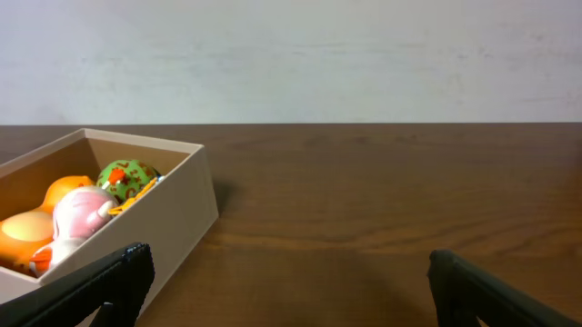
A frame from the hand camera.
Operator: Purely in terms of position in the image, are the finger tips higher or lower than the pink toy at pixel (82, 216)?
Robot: lower
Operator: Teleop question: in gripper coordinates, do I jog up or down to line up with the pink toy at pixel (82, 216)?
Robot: down
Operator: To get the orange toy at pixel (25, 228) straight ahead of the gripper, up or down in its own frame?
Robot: down
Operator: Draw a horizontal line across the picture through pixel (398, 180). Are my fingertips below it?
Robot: yes
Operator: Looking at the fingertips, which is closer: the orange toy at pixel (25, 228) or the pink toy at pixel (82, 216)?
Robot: pink toy
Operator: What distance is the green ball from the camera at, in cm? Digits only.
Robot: 33.4
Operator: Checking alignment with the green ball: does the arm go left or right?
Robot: left
